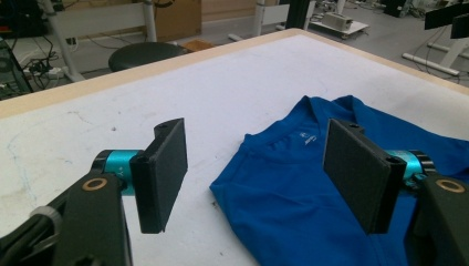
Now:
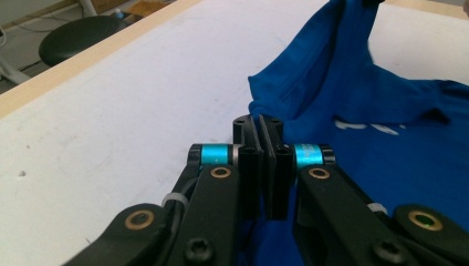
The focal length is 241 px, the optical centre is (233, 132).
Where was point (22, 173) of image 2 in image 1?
[114, 128]
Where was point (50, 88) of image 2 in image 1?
[137, 79]
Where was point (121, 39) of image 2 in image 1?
[195, 57]
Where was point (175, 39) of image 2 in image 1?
[238, 66]
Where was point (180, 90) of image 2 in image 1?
[239, 101]
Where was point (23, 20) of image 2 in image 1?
[96, 36]
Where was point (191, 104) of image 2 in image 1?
[246, 112]
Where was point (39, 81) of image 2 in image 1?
[129, 73]
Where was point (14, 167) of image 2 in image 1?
[108, 124]
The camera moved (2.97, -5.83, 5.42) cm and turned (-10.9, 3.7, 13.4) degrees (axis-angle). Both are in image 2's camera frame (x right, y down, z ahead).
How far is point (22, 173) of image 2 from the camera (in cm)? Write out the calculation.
Same point in image 1: (114, 128)
Lens distortion: small
With the camera's turn undone = (114, 128) rotated by (10.9, -3.7, -13.4) degrees = (90, 112)
Disparity in x = 90 - 22 = 68 px
Pixels from centre = 90 - 233 = -143 px
Depth = (focal length * move right - pixels from centre * move ahead) / disparity = (241 * 2.97 - (-143) * 5.42) / 68 = (715.77 - (-775.06)) / 68 = 1490.83 / 68 = 21.9 cm
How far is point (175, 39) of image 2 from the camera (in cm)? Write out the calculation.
Same point in image 1: (238, 66)
Lens distortion: small
With the camera's turn undone = (238, 66) rotated by (10.9, -3.7, -13.4) degrees = (200, 16)
Disparity in x = 200 - 175 = 25 px
Pixels from centre = 200 - 233 = -33 px
Depth = (focal length * move right - pixels from centre * move ahead) / disparity = (241 * 2.97 - (-33) * 5.42) / 25 = (715.77 - (-178.86)) / 25 = 894.63 / 25 = 35.8 cm
